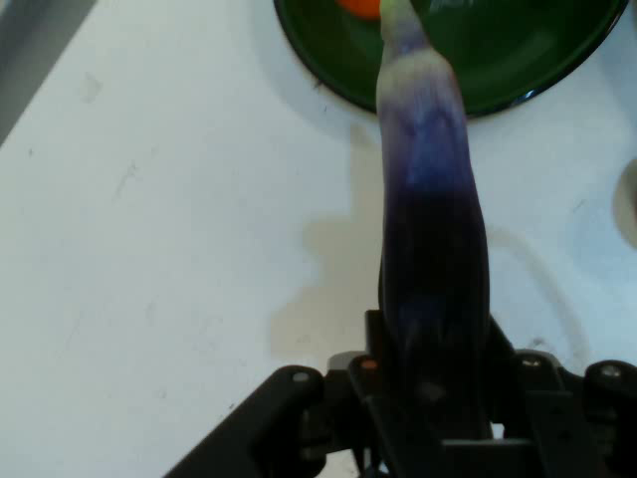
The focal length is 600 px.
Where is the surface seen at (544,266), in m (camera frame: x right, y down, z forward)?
(0.139, 0.017, 0.373)

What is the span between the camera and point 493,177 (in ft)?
1.265

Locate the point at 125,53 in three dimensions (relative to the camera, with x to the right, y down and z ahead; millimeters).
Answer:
(-147, -141, 461)

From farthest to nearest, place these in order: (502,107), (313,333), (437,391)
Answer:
(313,333)
(502,107)
(437,391)

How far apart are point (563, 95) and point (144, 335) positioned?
329mm

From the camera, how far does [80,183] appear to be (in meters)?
0.464

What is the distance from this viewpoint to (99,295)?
45.4 cm

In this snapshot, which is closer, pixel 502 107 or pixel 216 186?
pixel 502 107

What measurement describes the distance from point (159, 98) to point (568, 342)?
328 millimetres

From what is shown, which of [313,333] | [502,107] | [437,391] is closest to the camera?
[437,391]

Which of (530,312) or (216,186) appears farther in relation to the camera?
(216,186)

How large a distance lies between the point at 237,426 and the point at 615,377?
0.084m

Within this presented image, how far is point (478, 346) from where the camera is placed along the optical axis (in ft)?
0.497

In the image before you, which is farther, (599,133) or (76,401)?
(76,401)

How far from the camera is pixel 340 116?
41.4cm

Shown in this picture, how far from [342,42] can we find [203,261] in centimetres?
18.1

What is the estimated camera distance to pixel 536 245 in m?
0.376

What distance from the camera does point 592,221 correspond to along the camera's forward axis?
0.368 metres

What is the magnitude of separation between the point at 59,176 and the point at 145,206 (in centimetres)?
7.9

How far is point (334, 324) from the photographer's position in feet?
1.333

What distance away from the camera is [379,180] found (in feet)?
1.329

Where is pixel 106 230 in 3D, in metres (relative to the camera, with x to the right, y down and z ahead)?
(-0.160, -0.006, 0.456)

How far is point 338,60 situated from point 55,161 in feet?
0.775
